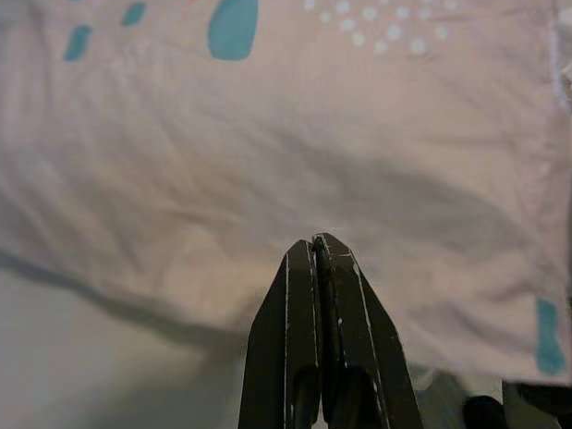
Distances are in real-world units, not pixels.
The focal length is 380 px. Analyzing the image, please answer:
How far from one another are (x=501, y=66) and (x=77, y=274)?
23.5 centimetres

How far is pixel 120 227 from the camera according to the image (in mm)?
184

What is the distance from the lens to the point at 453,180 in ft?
0.525

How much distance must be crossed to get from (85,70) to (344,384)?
19.0 centimetres

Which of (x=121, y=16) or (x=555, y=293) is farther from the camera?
(x=121, y=16)

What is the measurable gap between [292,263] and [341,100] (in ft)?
0.322

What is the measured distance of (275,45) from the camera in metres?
0.168

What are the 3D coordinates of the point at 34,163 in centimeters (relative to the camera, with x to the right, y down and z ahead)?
(-12.3, -2.5, 18.4)

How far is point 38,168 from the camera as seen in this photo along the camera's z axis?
0.603ft

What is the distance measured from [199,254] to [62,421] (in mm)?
154

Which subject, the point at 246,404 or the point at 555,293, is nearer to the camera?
the point at 246,404

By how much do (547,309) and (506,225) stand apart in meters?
0.041

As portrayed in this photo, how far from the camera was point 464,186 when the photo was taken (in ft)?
0.525

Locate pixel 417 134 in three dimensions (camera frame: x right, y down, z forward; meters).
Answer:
(0.056, -0.034, 0.161)

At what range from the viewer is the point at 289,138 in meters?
0.164

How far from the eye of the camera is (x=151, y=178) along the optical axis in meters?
0.174

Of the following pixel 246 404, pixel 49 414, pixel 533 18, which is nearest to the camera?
pixel 246 404

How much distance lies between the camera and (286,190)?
0.169 m

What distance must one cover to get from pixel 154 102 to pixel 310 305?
0.133 meters

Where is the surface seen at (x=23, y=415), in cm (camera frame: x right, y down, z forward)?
(-16.4, 12.6, 23.8)

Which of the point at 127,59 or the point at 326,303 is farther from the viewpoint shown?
the point at 127,59

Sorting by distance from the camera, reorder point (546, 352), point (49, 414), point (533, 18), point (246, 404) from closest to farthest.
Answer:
point (246, 404) < point (546, 352) < point (533, 18) < point (49, 414)

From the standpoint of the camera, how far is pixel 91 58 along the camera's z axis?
188mm
